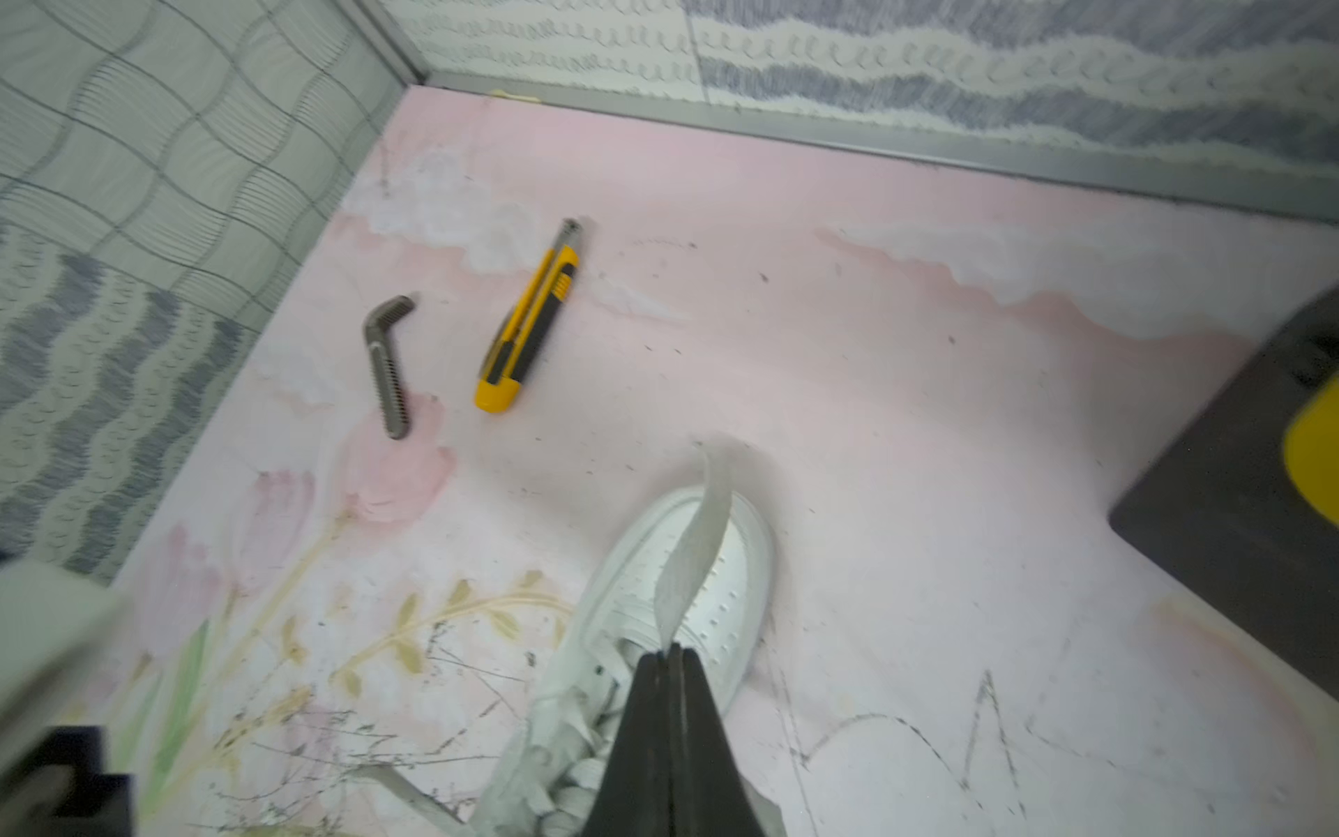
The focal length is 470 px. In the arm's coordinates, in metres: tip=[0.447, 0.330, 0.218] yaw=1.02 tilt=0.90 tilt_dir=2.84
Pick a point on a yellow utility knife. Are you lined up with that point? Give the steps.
Yellow utility knife: pixel (518, 341)
Where the gripper would land if lowered straight down: (764, 644)
Error right in the image ≈ -0.165 m
Error up in the image ≈ 0.191 m
Image right, in the arm's axes = (cos(yaw), sin(yaw)) = (cos(1.02), sin(1.02)) = (0.523, 0.852)
Image up, in the arm's axes = (-sin(yaw), cos(yaw)) = (-0.852, 0.523)
Move = error right × image right + error up × image up = -0.165 × (0.523, 0.852) + 0.191 × (-0.852, 0.523) = (-0.249, -0.041) m
Target = tip + move = (0.447, 0.330) + (-0.249, -0.041) = (0.198, 0.289) m
Distance to move = √((-0.249)² + (-0.041)²) = 0.252 m
Lined up (within 0.02 m)? 0.252 ≥ 0.02, so no
